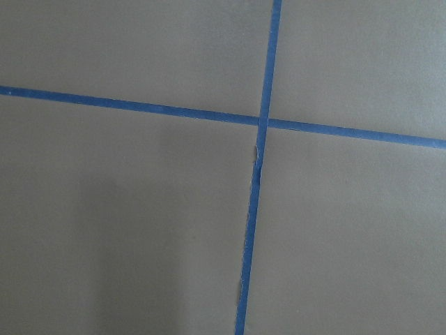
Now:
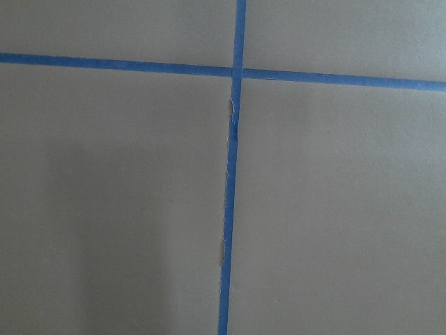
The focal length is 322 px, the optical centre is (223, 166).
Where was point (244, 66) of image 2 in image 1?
[270, 116]
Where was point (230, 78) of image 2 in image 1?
[256, 126]
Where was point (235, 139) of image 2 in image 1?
[257, 183]
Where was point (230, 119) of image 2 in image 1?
[254, 164]
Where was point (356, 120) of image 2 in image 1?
[373, 172]
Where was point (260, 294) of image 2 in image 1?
out of view
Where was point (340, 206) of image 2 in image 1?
[355, 254]
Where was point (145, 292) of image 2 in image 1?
[162, 326]
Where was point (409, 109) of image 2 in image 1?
[423, 165]
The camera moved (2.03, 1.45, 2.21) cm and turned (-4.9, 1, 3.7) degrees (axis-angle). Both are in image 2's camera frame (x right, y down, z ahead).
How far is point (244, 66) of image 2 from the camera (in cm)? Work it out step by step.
In image 1: (270, 116)
Lens distortion: small
Without the rotation = (270, 116) rotated by (4.9, -1, -3.7) degrees = (261, 85)
Shift in y = 85 - 66 = 19 px
Pixels from centre = 85 - 166 = -81 px
Depth = (focal length * move down - pixels from centre * move ahead) / shift = (322 * 1.45 - (-81) * 2.21) / 19 = (466.9 - (-179.01)) / 19 = 645.91 / 19 = 34.0 cm
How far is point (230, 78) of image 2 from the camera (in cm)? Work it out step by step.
In image 1: (256, 126)
Lens distortion: small
Without the rotation = (256, 126) rotated by (4.9, -1, -3.7) degrees = (247, 96)
Shift in y = 96 - 78 = 18 px
Pixels from centre = 96 - 166 = -70 px
Depth = (focal length * move down - pixels from centre * move ahead) / shift = (322 * 1.45 - (-70) * 2.21) / 18 = (466.9 - (-154.7)) / 18 = 621.6 / 18 = 34.5 cm
